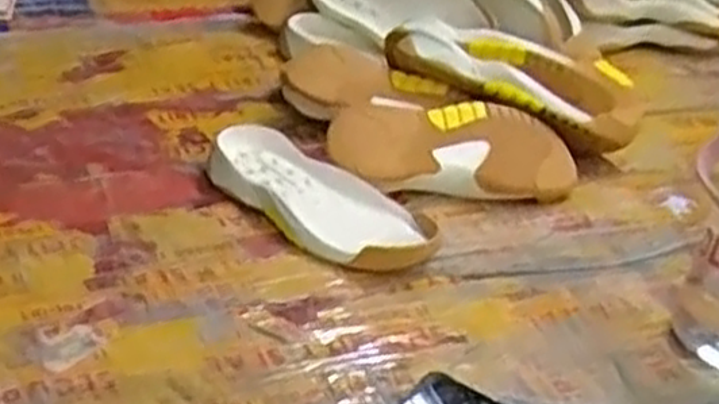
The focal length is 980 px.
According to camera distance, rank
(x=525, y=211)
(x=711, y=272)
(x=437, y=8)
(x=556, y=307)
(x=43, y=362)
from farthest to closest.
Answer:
(x=437, y=8), (x=525, y=211), (x=556, y=307), (x=711, y=272), (x=43, y=362)

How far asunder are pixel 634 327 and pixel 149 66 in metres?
0.535

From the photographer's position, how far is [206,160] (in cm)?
83.9

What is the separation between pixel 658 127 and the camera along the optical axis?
3.358 feet

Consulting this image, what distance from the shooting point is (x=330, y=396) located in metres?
0.617

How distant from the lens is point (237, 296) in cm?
69.1

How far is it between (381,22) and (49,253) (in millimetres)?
511

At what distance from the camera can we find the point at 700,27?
120.9cm

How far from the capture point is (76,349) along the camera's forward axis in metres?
0.616

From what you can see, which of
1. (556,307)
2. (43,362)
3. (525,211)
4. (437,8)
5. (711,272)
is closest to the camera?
(43,362)

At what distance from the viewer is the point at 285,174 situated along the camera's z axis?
819 millimetres

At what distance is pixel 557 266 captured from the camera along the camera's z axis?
0.792 meters

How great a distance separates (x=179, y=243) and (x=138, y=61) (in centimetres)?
34.8

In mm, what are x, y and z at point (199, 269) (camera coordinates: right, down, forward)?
(-117, 50, 713)

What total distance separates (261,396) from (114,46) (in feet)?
1.832

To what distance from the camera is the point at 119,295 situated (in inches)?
26.36

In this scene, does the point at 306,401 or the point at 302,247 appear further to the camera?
the point at 302,247

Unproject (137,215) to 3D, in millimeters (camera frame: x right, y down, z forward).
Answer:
(-175, 11, 762)

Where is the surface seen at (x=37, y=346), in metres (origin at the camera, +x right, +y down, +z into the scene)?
(-0.208, 0.094, 0.612)

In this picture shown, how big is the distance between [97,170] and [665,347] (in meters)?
0.449

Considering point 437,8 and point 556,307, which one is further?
point 437,8

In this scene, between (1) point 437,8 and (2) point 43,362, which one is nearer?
(2) point 43,362

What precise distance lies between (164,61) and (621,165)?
0.459 m
